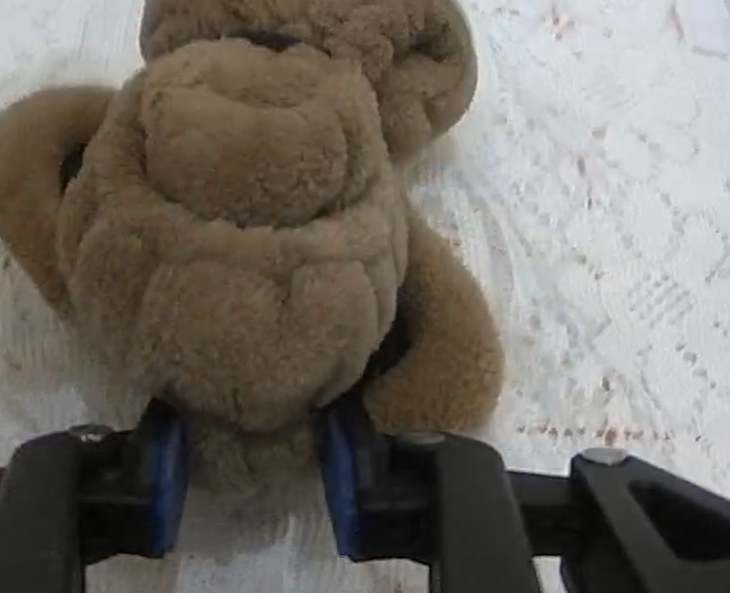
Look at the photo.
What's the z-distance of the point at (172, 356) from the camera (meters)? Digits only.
0.110

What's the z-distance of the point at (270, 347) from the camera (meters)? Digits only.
0.110

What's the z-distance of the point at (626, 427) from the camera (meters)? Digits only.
0.188

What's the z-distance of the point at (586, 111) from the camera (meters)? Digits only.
0.239

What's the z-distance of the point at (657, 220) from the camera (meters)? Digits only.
0.221

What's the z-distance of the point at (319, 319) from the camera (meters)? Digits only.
0.111

